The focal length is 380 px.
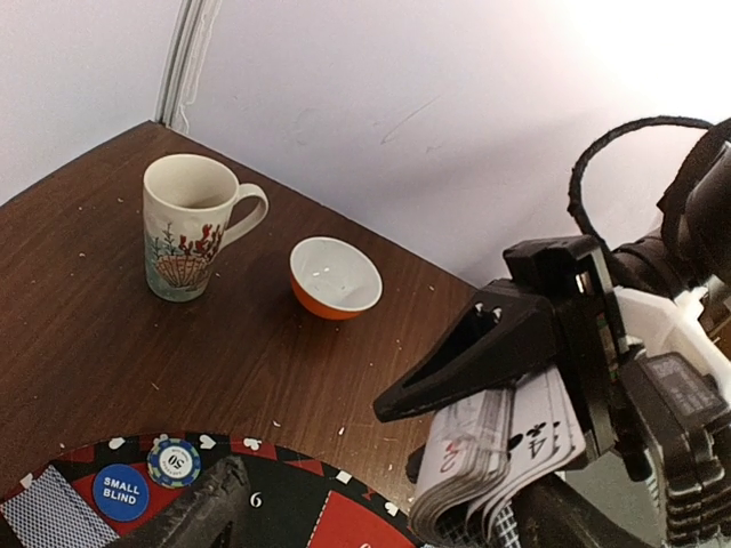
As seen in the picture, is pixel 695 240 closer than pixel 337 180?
Yes

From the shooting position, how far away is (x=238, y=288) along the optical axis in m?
0.440

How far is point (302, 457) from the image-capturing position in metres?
0.335

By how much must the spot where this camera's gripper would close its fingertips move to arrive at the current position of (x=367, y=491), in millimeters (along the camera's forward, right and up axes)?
(245, -10, -149)

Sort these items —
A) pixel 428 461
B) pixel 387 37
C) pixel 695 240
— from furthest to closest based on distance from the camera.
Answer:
pixel 387 37
pixel 695 240
pixel 428 461

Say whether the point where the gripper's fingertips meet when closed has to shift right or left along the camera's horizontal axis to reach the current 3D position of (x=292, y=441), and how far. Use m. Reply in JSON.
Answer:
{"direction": "left", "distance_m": 0.082}

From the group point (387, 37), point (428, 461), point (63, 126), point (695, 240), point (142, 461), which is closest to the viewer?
point (428, 461)

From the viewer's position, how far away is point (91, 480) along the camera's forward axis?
0.225m

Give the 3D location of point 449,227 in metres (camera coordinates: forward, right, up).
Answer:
(0.679, 0.131, 0.104)

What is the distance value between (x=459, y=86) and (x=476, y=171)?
0.146 m

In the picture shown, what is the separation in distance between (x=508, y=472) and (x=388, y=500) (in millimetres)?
302

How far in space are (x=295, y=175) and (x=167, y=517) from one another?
0.675m

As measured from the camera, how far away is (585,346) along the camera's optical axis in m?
0.124

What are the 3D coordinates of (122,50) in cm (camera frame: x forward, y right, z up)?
(41.8, -38.3, 35.4)

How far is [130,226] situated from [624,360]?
51.2 cm

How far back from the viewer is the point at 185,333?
0.365 metres

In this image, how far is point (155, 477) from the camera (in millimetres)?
240

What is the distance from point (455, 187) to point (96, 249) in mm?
548

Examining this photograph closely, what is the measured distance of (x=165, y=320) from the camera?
0.364 meters

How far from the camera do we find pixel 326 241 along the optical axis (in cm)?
48.1

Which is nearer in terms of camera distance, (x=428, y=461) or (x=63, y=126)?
(x=428, y=461)

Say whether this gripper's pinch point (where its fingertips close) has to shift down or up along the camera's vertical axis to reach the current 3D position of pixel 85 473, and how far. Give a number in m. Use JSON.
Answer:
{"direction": "down", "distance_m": 0.101}

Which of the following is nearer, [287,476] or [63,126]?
[287,476]

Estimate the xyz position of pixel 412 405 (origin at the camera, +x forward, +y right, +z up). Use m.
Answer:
(0.140, 0.014, -0.046)

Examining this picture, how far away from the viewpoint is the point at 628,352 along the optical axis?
4.98 inches

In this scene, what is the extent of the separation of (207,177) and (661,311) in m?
0.388

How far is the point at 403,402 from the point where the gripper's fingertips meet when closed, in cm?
5.0
